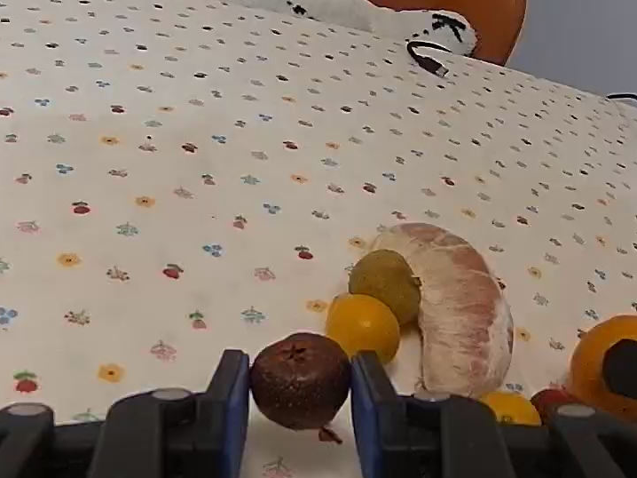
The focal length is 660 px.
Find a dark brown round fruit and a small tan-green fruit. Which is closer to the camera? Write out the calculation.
Dark brown round fruit: at (303, 371), depth ≈ 14.4 cm
Small tan-green fruit: at (382, 275), depth ≈ 23.2 cm
Depths: 14.4 < 23.2
Closer: dark brown round fruit
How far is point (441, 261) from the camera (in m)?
0.258
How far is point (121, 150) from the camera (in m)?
0.287
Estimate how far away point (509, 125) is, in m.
0.471
